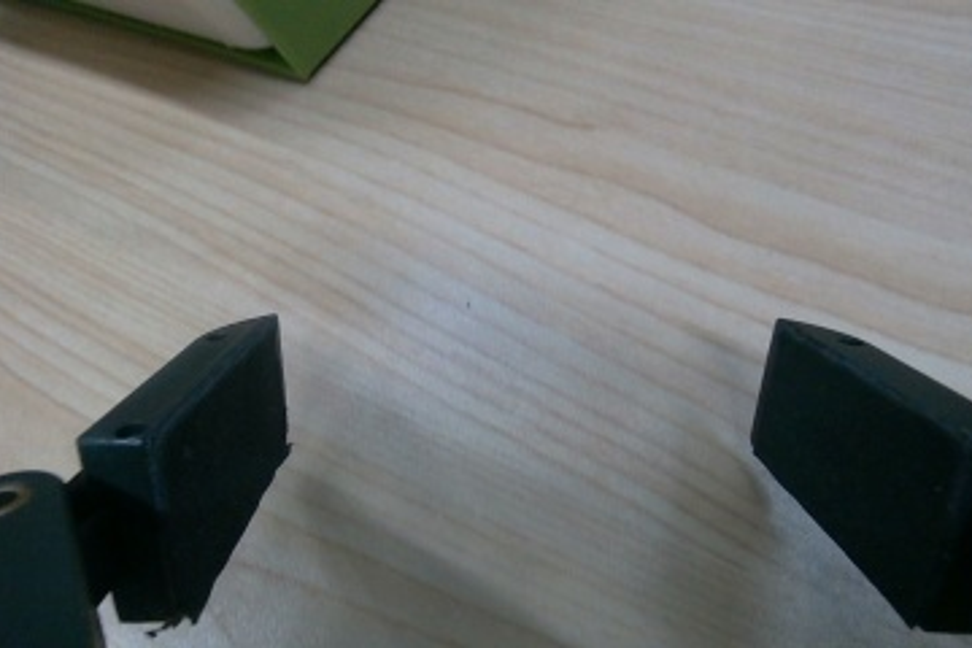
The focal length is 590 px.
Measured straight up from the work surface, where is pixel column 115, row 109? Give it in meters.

Its height is 0.00 metres.

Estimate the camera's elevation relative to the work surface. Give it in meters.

The camera is at 0.10 metres.

